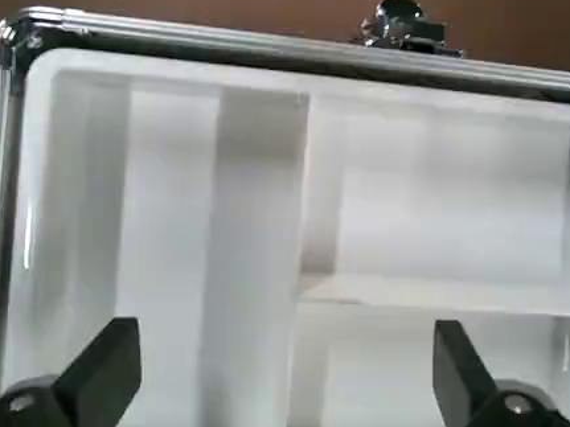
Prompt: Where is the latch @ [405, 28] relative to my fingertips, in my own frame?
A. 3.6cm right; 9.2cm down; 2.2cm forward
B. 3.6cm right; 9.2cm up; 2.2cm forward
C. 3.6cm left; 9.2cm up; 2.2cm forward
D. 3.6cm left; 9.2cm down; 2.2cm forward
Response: B. 3.6cm right; 9.2cm up; 2.2cm forward

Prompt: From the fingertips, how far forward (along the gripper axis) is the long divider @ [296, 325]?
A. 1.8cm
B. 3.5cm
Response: B. 3.5cm

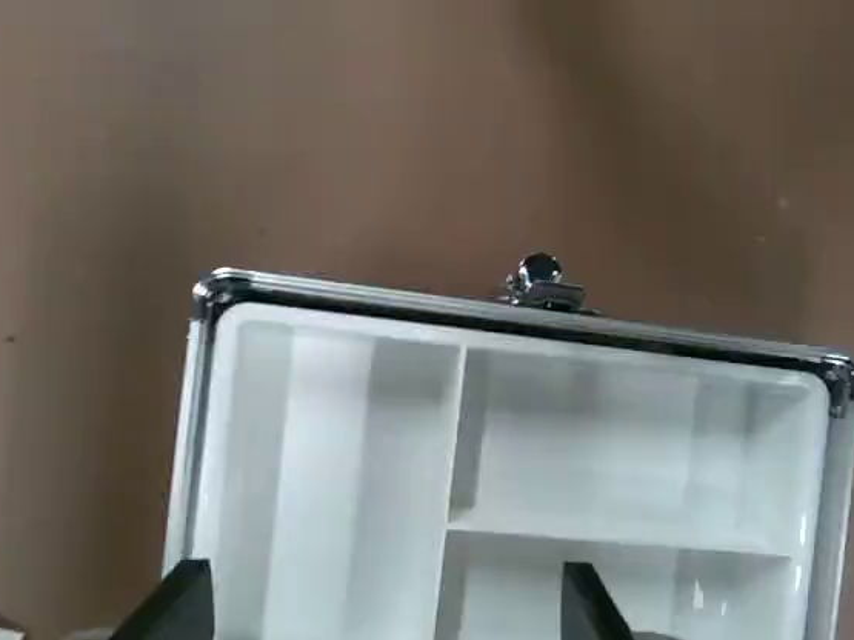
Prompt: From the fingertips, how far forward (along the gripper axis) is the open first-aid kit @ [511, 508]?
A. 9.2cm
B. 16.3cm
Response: A. 9.2cm

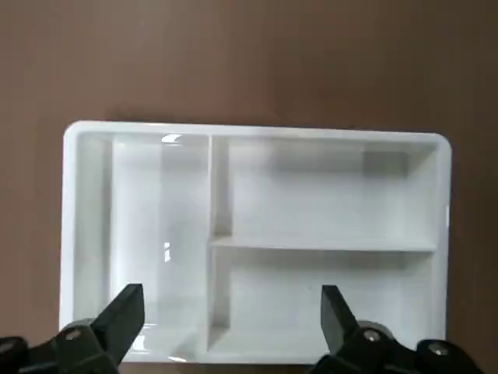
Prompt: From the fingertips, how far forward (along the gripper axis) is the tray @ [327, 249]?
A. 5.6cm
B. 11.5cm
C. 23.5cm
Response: A. 5.6cm

